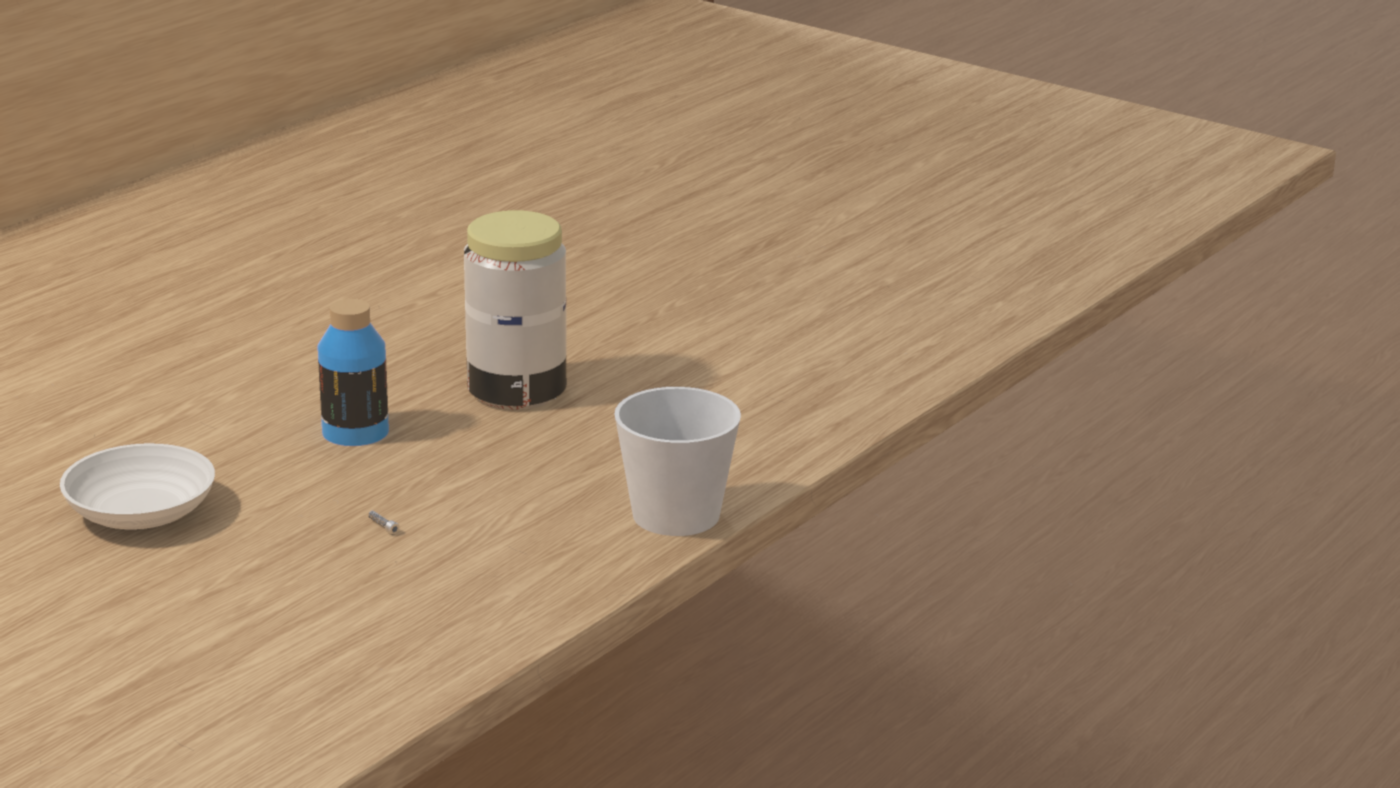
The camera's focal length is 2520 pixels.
The bolt near (384, 522) or the surface at (785, 545), which one's closer? Answer in a sentence.
=> I'd say the bolt near (384, 522).
Is the jar near (515, 309) in excess of 100 centimetres from the lens? (Y/N)
=> Y
How far back from the lens is the surface at (466, 315), in centimeters? Tell me briefly.
=> Estimated at 198 centimetres.
